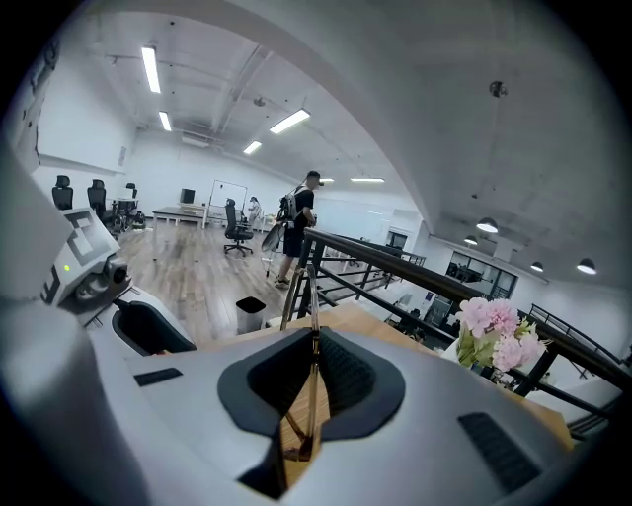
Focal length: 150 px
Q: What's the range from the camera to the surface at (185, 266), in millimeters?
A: 1814 mm
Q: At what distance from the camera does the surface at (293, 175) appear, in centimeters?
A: 563.8 cm
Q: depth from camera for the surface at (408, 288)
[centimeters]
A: 380.1 cm
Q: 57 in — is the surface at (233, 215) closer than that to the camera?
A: nope
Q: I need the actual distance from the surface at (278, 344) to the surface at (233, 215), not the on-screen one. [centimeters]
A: 336.4 cm
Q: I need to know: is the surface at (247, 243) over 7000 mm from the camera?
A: nope
